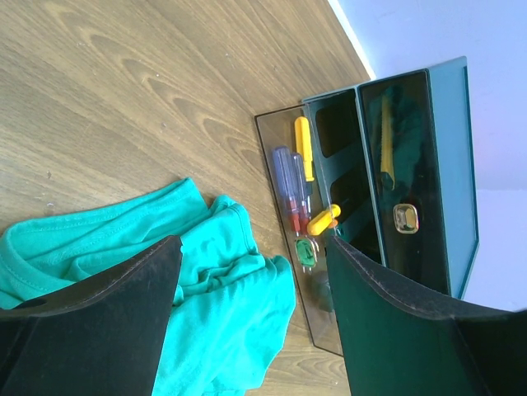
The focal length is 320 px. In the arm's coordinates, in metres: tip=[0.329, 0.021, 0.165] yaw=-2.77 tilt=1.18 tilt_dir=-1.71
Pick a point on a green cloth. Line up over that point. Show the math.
Green cloth: at (233, 308)
Going straight down, the gripper lands at: (113, 234)
Error right in the image: about 0.075 m
Error up in the image: about -0.061 m
Image right, in the arm's axes = (cos(yaw), sin(yaw)) = (cos(-2.77), sin(-2.77)) = (-0.932, -0.363)
Image up, in the arm's axes = (-sin(yaw), cos(yaw)) = (0.363, -0.932)
Move = error right * image right + error up * image up = 0.075 * (-0.932, -0.363) + (-0.061) * (0.363, -0.932) = (-0.092, 0.030) m
Goal = tip + move = (0.329, 0.021) + (-0.092, 0.030) = (0.237, 0.051) m
Distance to move = sqrt((-0.092)^2 + 0.030^2) = 0.097 m
Lined up before the move (within 0.02 m)? 0.097 >= 0.02, so no
